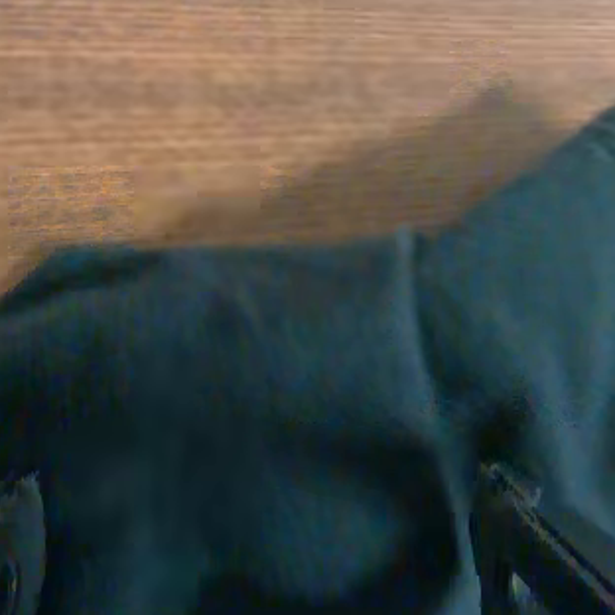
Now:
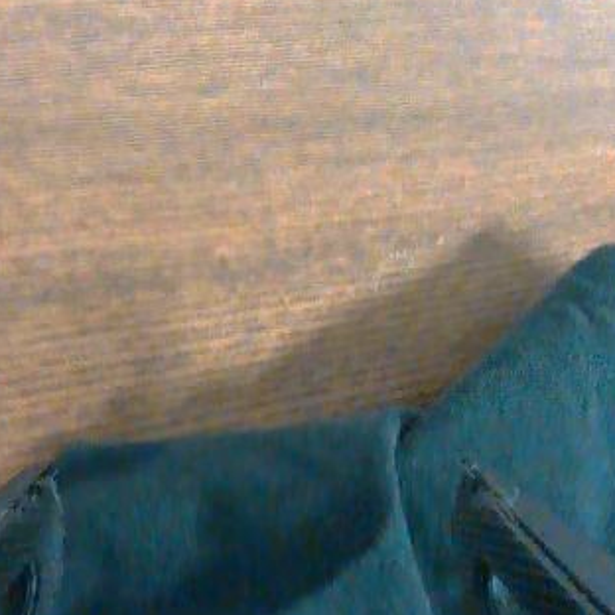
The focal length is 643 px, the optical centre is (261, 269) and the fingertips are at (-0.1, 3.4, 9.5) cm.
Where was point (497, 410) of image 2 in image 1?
[516, 230]
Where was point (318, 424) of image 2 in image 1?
[326, 242]
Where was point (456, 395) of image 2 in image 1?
[474, 214]
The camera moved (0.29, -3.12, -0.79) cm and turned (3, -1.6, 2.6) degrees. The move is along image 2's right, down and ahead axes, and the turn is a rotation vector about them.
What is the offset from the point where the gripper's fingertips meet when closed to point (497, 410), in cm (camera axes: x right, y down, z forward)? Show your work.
In image 1: (516, 230)
Lens distortion: small
Corrected for the turn = (516, 230) rotated by (-3, 1.6, -2.6) degrees = (535, 251)
Disparity in y = 251 - 410 = -159 px
Pixels from centre = 251 - 269 = -18 px
Depth = (focal length * move down - pixels from centre * move ahead) / disparity = (643 * (-3.12) - (-18) * (-0.79)) / (-159) = (-2006.16 - 14.22) / (-159) = -2020.38 / (-159) = 12.7 cm
Right of the camera = (x - centre x) * depth / focal length = (497 - 261) * 12.7 / 643 = 4.7 cm
Down from the camera = (y - centre y) * depth / focal length = (410 - 269) * 12.7 / 643 = 2.8 cm
Offset = (right, down, depth) - fingertips = (4.7, 2.8, 12.7) - (-0.1, 3.4, 9.5) = (4.8, -0.6, 3.2) cm
Is that point where the fingertips would close? no
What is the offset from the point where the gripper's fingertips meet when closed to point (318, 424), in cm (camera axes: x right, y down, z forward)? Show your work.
In image 1: (326, 242)
Lens distortion: small
Corrected for the turn = (326, 242) rotated by (-3, 1.6, -2.6) degrees = (344, 272)
Disparity in y = 272 - 424 = -152 px
Pixels from centre = 272 - 269 = 3 px
Depth = (focal length * move down - pixels from centre * move ahead) / disparity = (643 * (-3.12) - 3 * (-0.79)) / (-152) = (-2006.16 - (-2.37)) / (-152) = -2003.79 / (-152) = 13.2 cm
Right of the camera = (x - centre x) * depth / focal length = (318 - 261) * 13.2 / 643 = 1.2 cm
Down from the camera = (y - centre y) * depth / focal length = (424 - 269) * 13.2 / 643 = 3.2 cm
Offset = (right, down, depth) - fingertips = (1.2, 3.2, 13.2) - (-0.1, 3.4, 9.5) = (1.3, -0.2, 3.7) cm
Is that point where the fingertips would close? no
